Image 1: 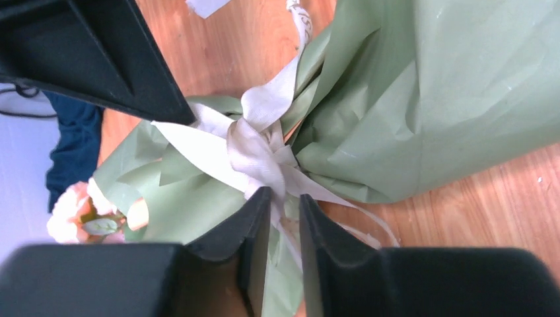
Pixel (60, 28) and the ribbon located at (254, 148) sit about 0.10 m from each other.
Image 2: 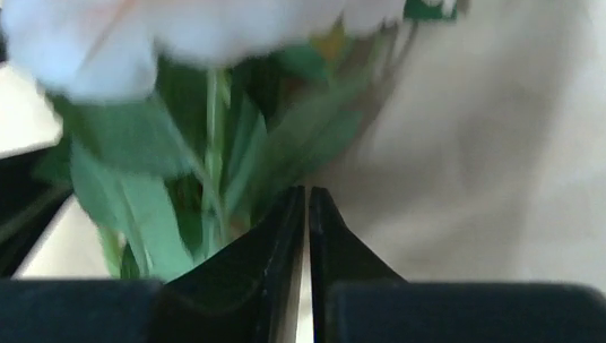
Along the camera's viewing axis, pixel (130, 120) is 0.12 m out.
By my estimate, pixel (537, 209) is 0.12 m from the camera.
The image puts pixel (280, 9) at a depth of 0.09 m.
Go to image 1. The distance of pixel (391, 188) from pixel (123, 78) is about 0.14 m.
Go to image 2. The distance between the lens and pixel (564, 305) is 0.03 m.
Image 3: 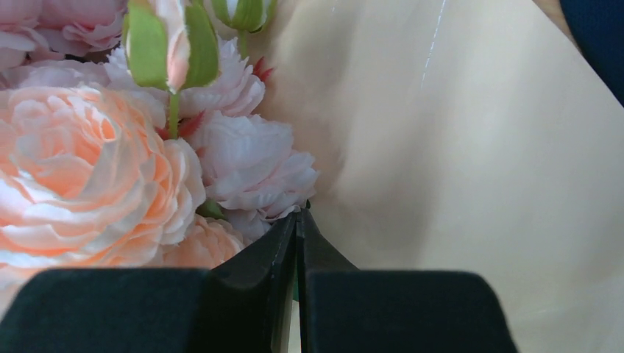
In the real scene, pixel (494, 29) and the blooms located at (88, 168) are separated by 0.16 m, point to point.
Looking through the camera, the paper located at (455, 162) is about 0.14 m away.
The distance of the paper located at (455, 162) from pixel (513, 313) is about 0.07 m.
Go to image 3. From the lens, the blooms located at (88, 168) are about 0.10 m away.
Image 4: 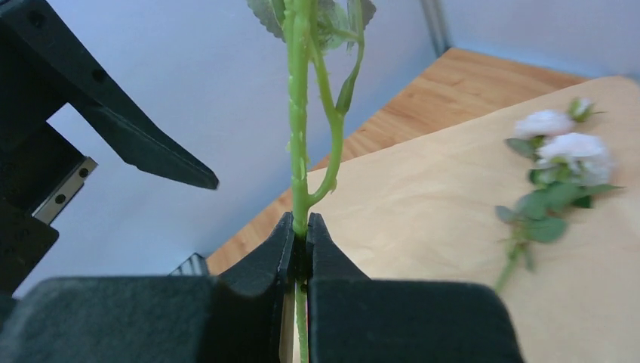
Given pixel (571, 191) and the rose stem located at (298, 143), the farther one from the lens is pixel (571, 191).
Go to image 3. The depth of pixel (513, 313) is 0.13 m.
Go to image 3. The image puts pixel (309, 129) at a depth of 0.16 m.
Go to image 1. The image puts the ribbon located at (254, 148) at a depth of 0.15 m.
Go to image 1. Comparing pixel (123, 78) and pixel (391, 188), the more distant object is pixel (123, 78).
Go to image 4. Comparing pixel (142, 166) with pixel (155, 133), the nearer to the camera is pixel (155, 133).
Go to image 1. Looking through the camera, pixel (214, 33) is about 0.28 m away.
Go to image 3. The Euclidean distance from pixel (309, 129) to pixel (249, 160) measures 0.04 m.
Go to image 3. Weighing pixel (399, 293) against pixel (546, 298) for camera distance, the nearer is pixel (399, 293).
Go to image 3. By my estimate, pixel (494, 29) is 0.13 m from the camera.
